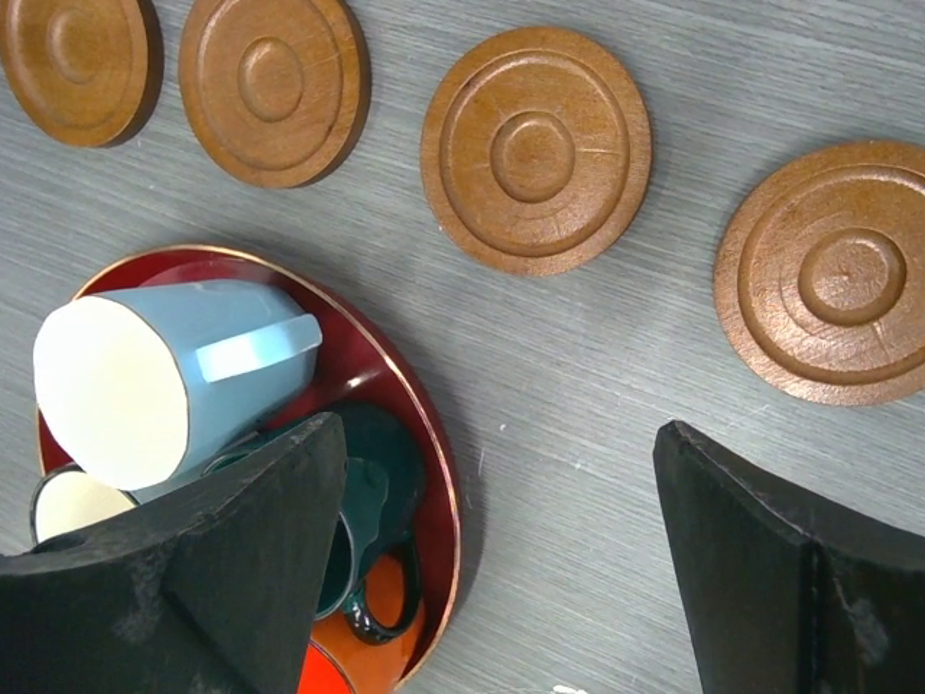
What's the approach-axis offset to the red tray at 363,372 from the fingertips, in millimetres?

It's 131 millimetres.

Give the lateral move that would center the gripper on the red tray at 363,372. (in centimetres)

7.8 centimetres to the left.

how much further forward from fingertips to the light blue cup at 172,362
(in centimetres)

About 7.1 centimetres along the axis.

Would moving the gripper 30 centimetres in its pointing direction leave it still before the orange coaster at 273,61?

no

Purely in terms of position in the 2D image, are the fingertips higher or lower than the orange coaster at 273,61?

The fingertips are lower in the 2D image.

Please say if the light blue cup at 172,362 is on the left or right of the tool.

Looks like left.

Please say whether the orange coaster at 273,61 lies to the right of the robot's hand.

no

